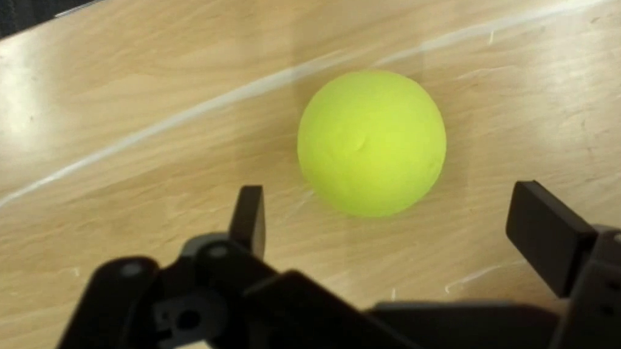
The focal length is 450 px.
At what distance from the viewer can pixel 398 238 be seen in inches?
8.97

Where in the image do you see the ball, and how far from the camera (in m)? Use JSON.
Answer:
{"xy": [371, 144], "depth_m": 0.163}

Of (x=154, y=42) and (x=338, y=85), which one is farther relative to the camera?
(x=154, y=42)

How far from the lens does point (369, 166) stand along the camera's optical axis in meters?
0.163

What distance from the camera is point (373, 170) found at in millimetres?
163

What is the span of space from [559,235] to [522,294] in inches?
4.99

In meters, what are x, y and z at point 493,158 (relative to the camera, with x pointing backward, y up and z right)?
(-0.218, 0.008, 0.091)

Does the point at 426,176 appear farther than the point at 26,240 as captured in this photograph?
No

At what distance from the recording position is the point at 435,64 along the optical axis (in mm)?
205

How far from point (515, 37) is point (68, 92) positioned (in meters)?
0.204

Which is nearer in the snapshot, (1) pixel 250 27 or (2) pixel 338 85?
(2) pixel 338 85

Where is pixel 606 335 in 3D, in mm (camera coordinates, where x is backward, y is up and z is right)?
(-75, -28, 52)

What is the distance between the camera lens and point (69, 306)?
23.4 cm

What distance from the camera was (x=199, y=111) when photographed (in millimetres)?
209

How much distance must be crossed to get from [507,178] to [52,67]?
219mm

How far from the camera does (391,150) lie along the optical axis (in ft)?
0.532

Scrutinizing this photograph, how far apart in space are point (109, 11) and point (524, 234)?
0.623 feet

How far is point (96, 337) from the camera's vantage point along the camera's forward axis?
0.084m
